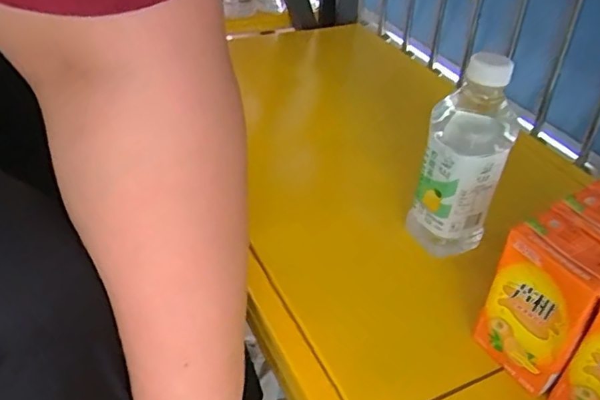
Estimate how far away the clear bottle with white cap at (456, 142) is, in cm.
43.8
